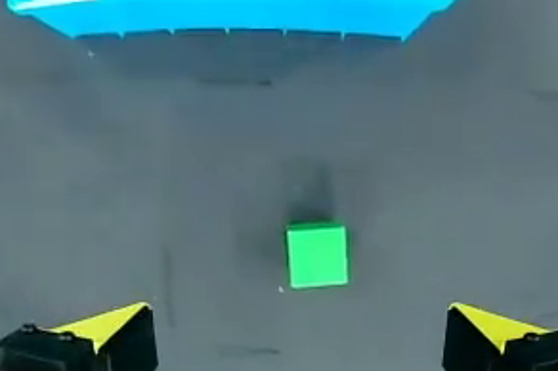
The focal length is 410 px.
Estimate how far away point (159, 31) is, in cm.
21.8
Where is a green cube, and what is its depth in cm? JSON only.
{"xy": [316, 247], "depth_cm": 19.7}
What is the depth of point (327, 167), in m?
0.227
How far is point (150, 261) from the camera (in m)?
0.218
